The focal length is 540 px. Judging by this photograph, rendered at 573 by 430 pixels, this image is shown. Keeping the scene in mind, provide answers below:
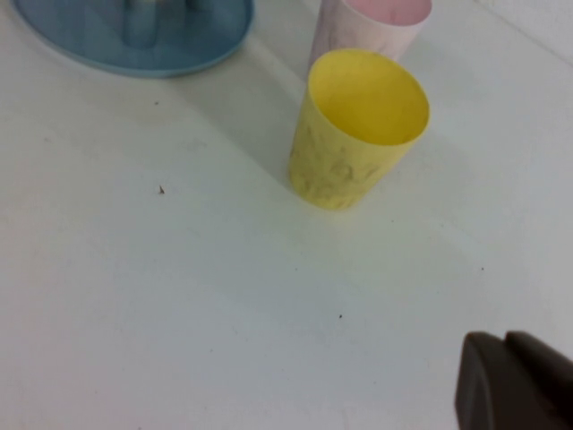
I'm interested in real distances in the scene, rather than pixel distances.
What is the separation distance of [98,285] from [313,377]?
13.3 cm

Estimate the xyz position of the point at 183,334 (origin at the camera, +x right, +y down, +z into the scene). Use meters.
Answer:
(-0.057, 0.061, 0.307)

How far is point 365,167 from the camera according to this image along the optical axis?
321mm

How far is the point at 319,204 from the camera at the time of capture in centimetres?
37.2

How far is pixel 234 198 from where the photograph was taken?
1.189 feet

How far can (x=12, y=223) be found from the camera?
31.4 cm

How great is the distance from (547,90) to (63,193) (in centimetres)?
44.0

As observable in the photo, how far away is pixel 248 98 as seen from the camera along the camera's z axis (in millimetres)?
413

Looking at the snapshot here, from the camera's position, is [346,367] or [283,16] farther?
[283,16]

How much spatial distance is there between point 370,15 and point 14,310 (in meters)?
0.324

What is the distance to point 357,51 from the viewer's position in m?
0.339

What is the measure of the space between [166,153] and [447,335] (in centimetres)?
22.0

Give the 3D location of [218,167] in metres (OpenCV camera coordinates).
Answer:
(-0.046, -0.041, 0.373)

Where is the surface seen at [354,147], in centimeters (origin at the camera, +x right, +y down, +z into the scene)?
(3.9, -4.5, 30.5)

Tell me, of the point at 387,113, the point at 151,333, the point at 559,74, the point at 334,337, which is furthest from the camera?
the point at 559,74

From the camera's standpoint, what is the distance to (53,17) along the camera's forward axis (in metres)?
0.397

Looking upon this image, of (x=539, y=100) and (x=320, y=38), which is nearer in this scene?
(x=320, y=38)

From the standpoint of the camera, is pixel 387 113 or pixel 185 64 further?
pixel 185 64

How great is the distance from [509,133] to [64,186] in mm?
361

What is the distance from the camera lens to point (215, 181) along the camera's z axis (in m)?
0.366

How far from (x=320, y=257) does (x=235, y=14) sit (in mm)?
228

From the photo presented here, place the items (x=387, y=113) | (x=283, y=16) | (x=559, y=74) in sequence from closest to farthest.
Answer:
(x=387, y=113) < (x=283, y=16) < (x=559, y=74)

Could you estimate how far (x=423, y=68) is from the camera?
0.489 meters
